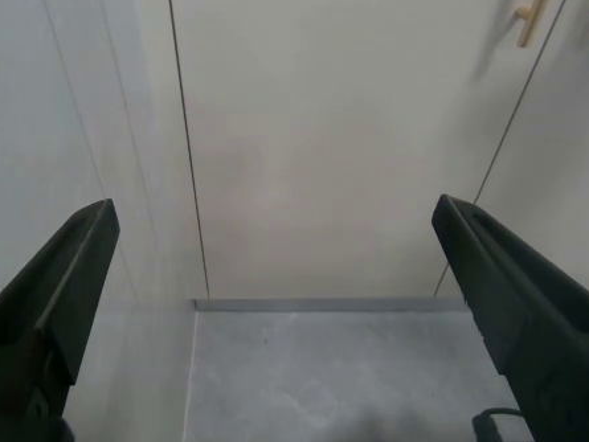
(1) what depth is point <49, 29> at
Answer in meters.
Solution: 0.229 meters
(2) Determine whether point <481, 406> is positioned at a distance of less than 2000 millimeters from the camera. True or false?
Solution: true
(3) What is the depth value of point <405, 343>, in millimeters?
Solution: 835 millimeters
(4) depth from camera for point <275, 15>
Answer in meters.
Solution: 0.439 meters
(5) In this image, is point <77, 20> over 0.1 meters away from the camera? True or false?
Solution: true
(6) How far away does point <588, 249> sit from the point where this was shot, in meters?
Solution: 0.720 meters
